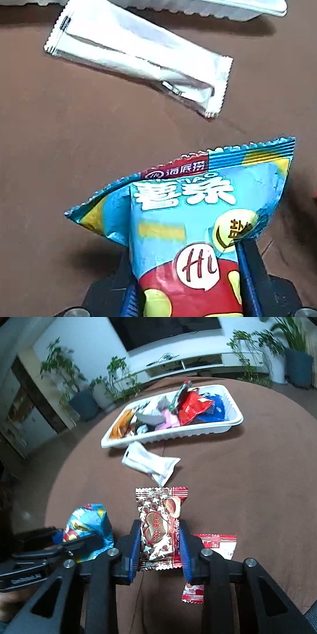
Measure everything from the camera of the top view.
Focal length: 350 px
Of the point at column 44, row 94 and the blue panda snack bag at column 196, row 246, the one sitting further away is the point at column 44, row 94.
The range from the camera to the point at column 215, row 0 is 10.6 inches.
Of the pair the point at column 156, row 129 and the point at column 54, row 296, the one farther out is the point at column 156, row 129.
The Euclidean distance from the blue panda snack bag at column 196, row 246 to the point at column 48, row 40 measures 7.1 inches.
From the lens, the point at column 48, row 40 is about 8.7 inches away.
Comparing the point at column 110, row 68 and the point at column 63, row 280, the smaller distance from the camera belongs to the point at column 63, row 280.
